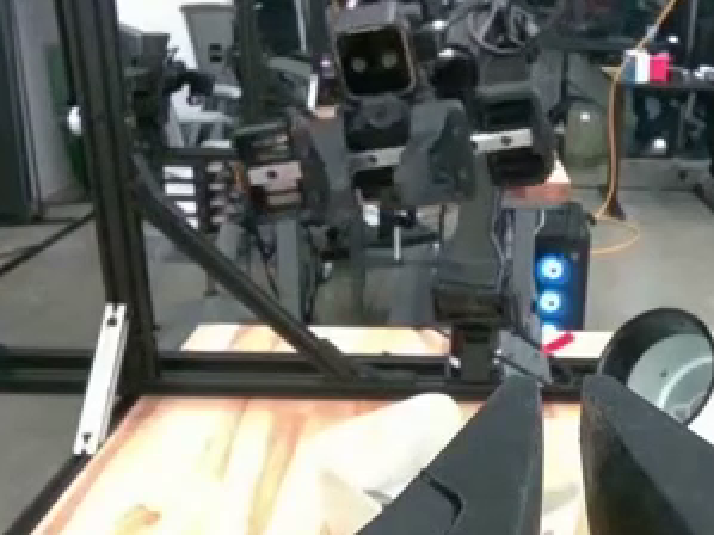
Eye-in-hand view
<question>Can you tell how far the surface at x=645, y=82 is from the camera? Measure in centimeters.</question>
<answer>approx. 339.5 cm</answer>
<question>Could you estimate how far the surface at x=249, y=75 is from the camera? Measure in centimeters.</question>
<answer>approx. 196.9 cm</answer>
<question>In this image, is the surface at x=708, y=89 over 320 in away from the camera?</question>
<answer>no</answer>
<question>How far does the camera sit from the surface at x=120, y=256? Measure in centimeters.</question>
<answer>approx. 81.5 cm</answer>
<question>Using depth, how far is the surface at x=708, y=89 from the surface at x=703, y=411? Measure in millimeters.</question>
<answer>approx. 3281 mm</answer>
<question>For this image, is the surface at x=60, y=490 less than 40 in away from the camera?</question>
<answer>yes</answer>
